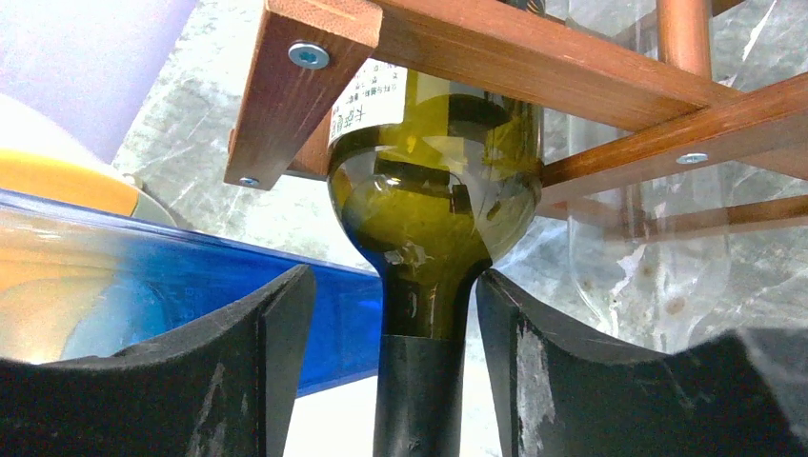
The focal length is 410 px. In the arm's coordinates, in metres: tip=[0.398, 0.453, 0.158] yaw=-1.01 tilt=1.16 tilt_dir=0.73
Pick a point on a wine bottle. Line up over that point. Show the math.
Wine bottle: at (433, 148)
Spot straight below the gripper: (395, 278)
Error right in the image: about 0.026 m
Error up in the image: about 0.031 m
Image right, in the arm's axes = (cos(yaw), sin(yaw)) = (cos(-1.01), sin(-1.01)) = (0.532, -0.847)
Image up, in the arm's axes = (-sin(yaw), cos(yaw)) = (0.847, 0.532)
Move = error right * image right + error up * image up = 0.026 * (0.532, -0.847) + 0.031 * (0.847, 0.532) = (0.040, -0.006) m
Target = tip + move = (0.398, 0.453) + (0.040, -0.006) = (0.438, 0.447) m
Length of the move = sqrt(0.040^2 + (-0.006)^2) = 0.040 m
Lined up to begin with (within 0.02 m)? 0.040 >= 0.02, so no
